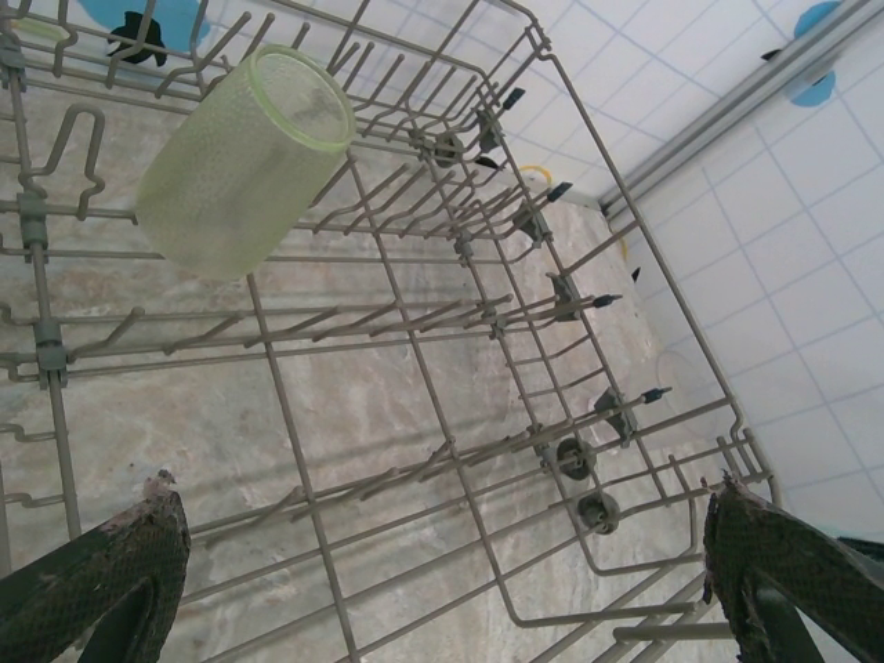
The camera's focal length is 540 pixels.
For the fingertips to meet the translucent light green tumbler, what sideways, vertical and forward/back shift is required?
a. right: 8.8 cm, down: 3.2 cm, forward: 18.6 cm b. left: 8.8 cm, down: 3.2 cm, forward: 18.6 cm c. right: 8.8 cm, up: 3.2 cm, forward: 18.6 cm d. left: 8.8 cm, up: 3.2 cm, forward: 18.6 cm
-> d.
